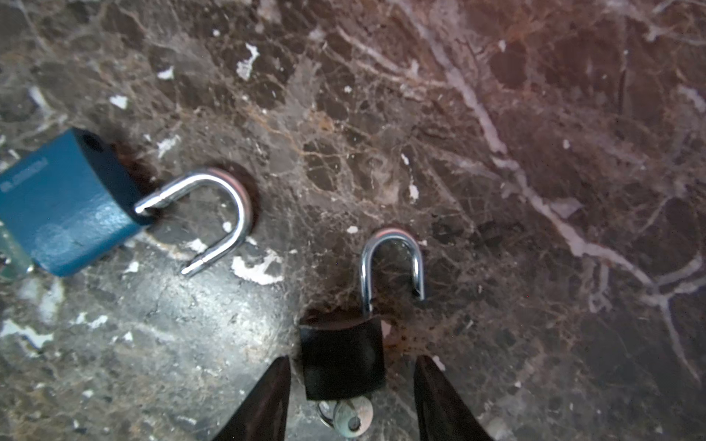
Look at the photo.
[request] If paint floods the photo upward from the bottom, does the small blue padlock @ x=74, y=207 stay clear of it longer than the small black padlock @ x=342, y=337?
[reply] yes
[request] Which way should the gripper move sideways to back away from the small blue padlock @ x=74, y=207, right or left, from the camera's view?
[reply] right
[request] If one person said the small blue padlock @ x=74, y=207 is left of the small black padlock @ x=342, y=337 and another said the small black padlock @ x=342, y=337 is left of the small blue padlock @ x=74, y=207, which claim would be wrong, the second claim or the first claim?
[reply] the second claim
